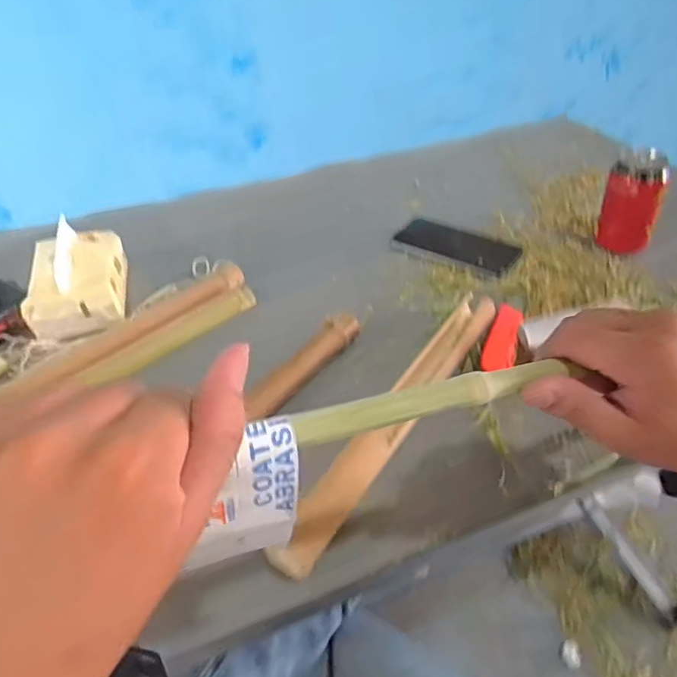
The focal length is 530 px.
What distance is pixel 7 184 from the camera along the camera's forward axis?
122.3 cm

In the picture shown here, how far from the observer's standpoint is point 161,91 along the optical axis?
45.06 inches

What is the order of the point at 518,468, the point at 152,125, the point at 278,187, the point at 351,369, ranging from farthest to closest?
1. the point at 152,125
2. the point at 278,187
3. the point at 351,369
4. the point at 518,468

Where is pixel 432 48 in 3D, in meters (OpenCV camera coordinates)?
(0.281, -0.861, 1.535)

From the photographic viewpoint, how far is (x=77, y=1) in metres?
1.031

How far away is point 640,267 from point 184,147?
100.0 cm

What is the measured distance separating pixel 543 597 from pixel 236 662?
0.902 m

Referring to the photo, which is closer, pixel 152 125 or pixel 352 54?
pixel 152 125

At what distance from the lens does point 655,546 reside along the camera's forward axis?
1219 mm

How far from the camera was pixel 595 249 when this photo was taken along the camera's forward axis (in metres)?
0.643

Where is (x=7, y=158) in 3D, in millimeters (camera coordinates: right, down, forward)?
(-699, -385, 1187)

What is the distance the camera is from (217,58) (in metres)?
1.157

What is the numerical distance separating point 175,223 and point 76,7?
611 millimetres

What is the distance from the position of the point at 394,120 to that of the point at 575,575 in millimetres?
1377

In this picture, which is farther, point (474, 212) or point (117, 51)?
point (117, 51)

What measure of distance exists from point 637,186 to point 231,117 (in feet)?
3.068

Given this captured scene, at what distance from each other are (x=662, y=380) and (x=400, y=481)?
0.232 metres

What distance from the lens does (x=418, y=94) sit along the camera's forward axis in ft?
5.314

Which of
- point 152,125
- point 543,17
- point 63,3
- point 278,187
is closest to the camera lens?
point 278,187

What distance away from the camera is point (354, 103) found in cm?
161.1

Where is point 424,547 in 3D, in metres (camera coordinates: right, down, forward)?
(0.063, 0.152, 0.388)

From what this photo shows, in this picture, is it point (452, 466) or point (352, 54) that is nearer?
point (452, 466)

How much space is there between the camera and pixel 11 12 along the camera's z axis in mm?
1018
